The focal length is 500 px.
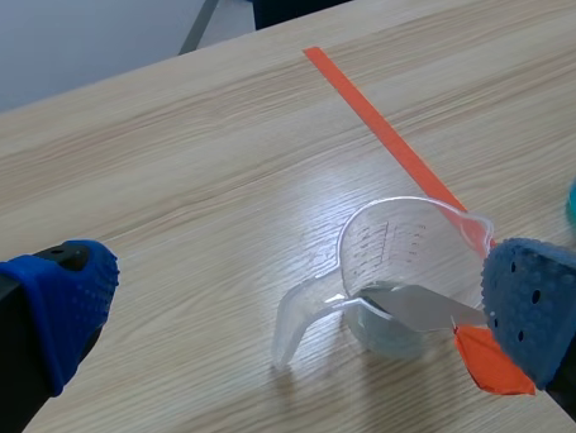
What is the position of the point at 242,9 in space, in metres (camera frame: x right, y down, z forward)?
(-0.192, -0.861, 2.100)

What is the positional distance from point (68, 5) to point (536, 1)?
33.77 inches

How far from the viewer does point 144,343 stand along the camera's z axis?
0.366 m

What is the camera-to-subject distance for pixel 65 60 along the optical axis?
3.347 ft

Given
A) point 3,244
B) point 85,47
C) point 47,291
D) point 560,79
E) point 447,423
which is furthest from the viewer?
point 85,47

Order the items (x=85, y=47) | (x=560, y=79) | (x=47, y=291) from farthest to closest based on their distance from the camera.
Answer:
(x=85, y=47)
(x=560, y=79)
(x=47, y=291)

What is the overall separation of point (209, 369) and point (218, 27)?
1899 mm

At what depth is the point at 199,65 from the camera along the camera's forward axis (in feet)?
1.874

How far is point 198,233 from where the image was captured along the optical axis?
1.399 feet

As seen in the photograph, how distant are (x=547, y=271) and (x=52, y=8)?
3.564 ft

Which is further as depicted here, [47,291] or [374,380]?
[374,380]

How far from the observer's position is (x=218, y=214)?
0.439 metres

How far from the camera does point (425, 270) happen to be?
1.229ft

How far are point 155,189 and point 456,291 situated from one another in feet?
0.904

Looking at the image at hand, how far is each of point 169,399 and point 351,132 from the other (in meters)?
0.301

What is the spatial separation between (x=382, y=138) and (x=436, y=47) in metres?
0.162

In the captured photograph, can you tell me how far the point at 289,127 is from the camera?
1.654 feet

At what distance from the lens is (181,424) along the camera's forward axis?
33.0cm

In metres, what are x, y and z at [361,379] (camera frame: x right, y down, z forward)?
(0.051, 0.115, 0.348)

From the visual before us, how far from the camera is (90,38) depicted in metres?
1.103

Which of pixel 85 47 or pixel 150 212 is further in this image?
pixel 85 47

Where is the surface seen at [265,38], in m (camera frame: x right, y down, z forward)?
(-0.028, -0.210, 0.598)

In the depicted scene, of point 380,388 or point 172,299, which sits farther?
point 172,299
